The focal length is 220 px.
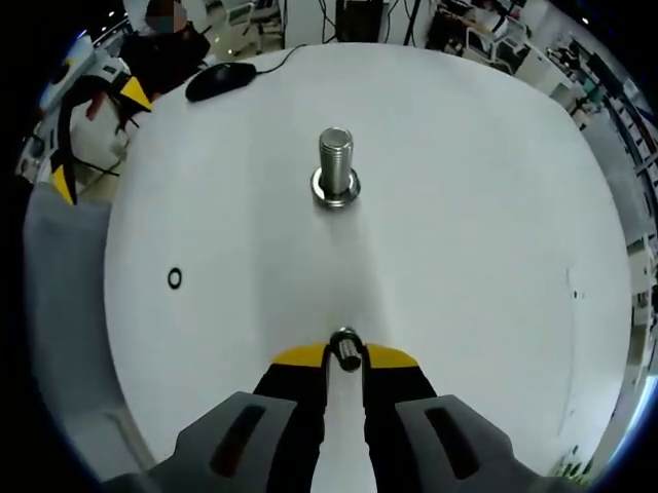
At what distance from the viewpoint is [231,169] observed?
176mm

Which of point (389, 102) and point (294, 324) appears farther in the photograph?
point (389, 102)

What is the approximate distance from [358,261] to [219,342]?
12.5cm

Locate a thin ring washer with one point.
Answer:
(174, 277)

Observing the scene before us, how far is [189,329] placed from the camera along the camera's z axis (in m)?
0.142

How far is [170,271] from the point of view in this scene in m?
0.152

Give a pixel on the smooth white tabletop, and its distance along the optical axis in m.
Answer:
(494, 236), 0.166 m

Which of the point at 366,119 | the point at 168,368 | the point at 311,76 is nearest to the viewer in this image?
the point at 168,368

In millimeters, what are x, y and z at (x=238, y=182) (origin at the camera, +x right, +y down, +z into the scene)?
(-87, -61, 173)

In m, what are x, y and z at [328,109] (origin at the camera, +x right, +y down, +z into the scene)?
(-0.009, -0.150, 0.196)

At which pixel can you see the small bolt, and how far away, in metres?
(344, 347), 0.119 metres

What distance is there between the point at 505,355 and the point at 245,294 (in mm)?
233

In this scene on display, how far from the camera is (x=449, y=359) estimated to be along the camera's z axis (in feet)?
0.459

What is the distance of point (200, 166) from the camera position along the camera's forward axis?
17.8 centimetres

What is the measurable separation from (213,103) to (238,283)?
242mm

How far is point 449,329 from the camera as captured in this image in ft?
0.479

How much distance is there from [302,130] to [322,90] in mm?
74

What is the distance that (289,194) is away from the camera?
0.558 ft

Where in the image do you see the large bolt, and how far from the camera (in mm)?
(335, 169), 123 mm

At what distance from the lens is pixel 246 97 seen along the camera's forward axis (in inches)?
8.02

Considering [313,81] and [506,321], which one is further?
[313,81]
